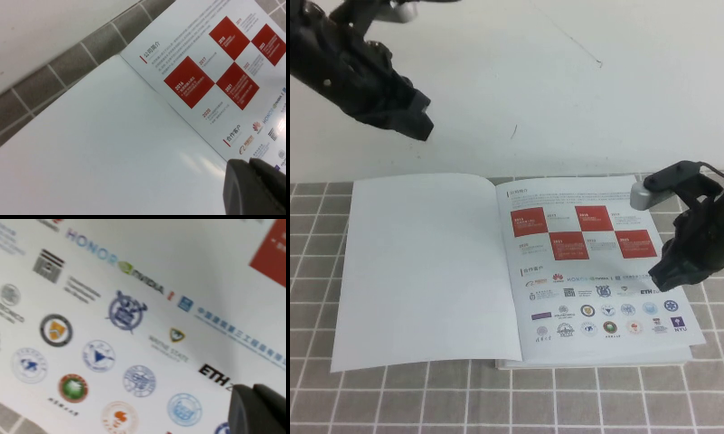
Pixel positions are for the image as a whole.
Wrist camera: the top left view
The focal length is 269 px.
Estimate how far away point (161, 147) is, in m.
0.329
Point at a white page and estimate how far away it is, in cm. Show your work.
Position in the image: (98, 148)
Edge pixels: (15, 135), (198, 135)
Size in the image = 198 - 15 = 183 px
True size ~ 21.6 cm
Depth = focal length * true size / size in the image = 269 * 21.6 / 183 = 31.8 cm
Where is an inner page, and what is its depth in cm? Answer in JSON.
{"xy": [214, 76], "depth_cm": 38.3}
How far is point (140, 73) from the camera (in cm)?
35.8
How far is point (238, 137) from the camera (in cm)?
36.5
